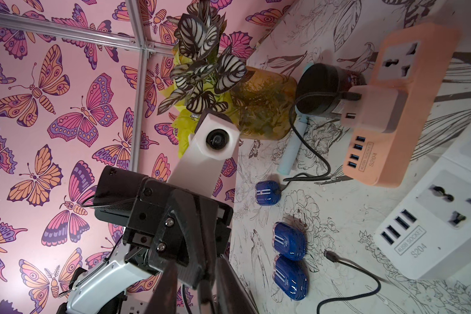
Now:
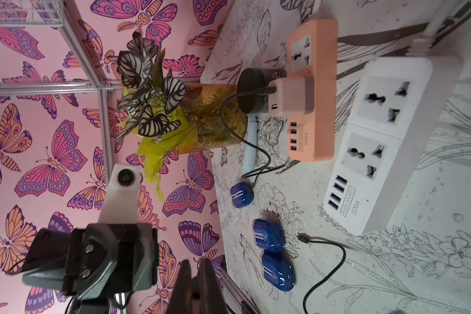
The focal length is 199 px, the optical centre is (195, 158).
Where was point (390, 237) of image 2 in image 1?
[449, 292]
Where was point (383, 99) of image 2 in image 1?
out of view
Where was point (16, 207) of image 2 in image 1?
[46, 146]
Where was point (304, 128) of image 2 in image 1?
[374, 146]
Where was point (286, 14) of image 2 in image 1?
[386, 9]
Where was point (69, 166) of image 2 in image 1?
[99, 120]
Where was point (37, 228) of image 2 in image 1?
[62, 170]
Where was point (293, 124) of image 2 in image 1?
[360, 139]
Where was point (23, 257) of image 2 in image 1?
[45, 193]
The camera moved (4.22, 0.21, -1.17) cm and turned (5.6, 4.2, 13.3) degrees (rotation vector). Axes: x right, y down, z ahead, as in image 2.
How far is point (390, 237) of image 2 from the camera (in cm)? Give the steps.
Match in image 1: (449, 292)
Lens distortion: small, but non-square pixels can throw off triangulation
Depth ≈ 20.2 cm
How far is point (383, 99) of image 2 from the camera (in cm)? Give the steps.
Match in image 1: out of view, so can't triangulate
Depth ≈ 17.1 cm
